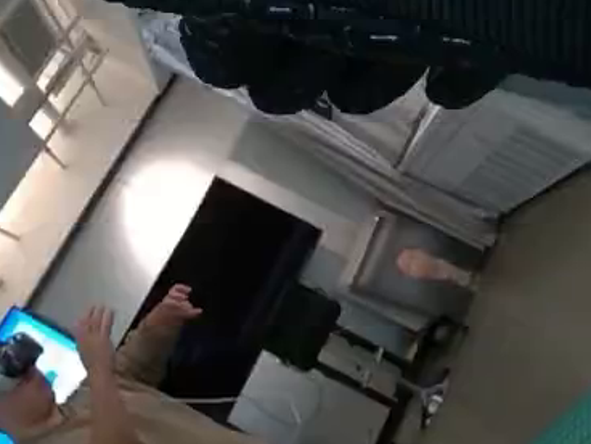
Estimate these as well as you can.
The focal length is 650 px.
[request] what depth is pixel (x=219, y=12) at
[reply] 3.4 inches
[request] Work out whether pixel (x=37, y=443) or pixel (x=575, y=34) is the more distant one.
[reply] pixel (x=37, y=443)
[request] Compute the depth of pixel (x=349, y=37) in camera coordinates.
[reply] 3.3 inches
